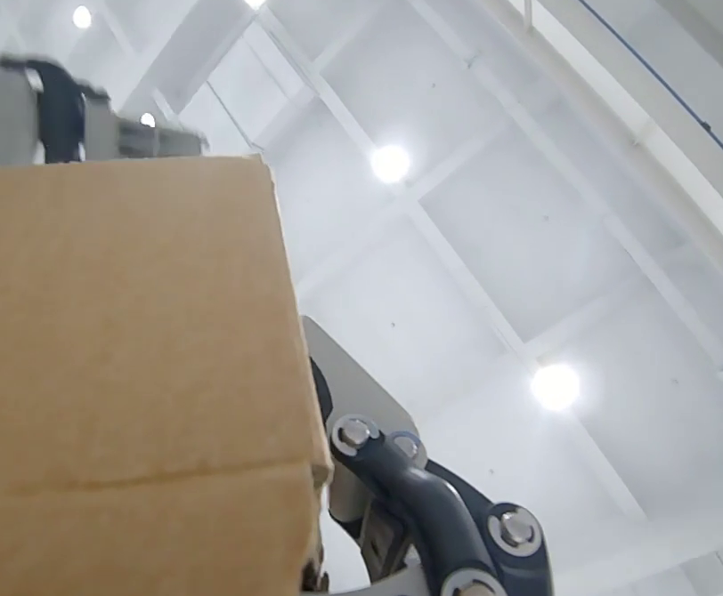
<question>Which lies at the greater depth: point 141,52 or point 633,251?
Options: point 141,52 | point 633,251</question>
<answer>point 141,52</answer>
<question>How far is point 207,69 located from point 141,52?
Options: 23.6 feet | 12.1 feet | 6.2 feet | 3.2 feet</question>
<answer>3.2 feet</answer>
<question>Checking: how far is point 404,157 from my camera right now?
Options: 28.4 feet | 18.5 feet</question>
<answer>18.5 feet</answer>
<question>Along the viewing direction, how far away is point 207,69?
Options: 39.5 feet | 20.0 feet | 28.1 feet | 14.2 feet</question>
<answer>20.0 feet</answer>
